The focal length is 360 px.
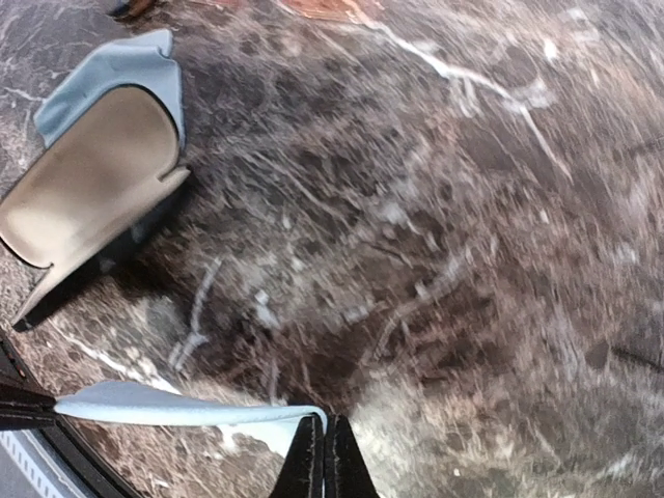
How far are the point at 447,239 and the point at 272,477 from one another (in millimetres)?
158

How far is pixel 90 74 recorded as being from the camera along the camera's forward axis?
0.669ft

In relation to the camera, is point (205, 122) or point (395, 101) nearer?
point (395, 101)

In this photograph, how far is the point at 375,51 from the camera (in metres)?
0.17

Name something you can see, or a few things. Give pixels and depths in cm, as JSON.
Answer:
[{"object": "sunglasses", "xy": [91, 185], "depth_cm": 18.3}]

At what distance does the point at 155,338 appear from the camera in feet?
0.62

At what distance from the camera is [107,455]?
19.3 cm

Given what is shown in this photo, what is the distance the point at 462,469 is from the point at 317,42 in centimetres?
24.6

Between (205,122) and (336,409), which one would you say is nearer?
(336,409)

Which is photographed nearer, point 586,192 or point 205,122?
point 586,192

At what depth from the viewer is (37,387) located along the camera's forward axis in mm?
211

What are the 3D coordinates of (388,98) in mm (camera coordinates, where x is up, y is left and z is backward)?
(78, -34, -170)

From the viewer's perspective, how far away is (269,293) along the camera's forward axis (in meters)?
0.18

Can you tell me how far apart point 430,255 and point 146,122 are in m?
0.16

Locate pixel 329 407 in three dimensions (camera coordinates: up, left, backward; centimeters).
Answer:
(-7.9, -0.3, -16.7)

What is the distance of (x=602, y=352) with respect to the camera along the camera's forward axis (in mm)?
140

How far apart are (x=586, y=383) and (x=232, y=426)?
0.630 ft

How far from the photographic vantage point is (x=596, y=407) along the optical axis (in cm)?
13.8
